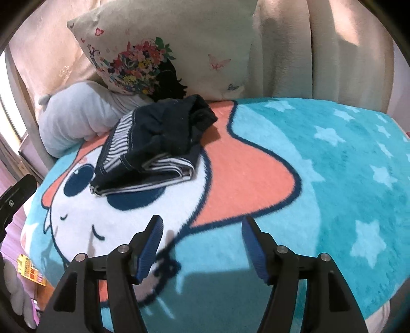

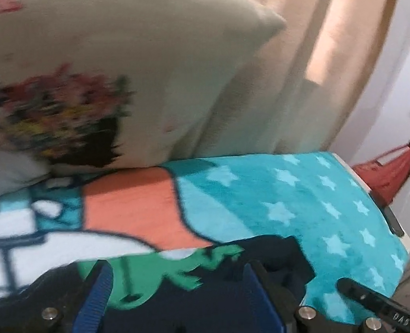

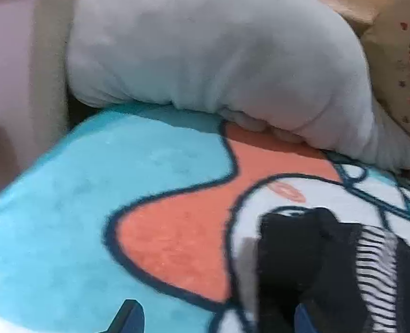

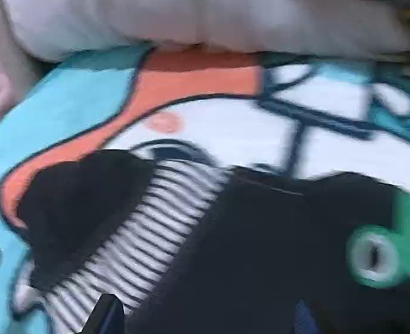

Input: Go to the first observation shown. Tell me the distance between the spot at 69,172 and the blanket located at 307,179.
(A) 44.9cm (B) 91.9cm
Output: A
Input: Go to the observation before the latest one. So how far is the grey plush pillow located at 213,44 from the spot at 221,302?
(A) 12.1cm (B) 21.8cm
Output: B
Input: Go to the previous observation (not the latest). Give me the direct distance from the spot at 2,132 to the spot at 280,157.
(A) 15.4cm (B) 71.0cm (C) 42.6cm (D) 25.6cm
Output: B
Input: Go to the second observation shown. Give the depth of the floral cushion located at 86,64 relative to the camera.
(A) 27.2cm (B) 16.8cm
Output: B
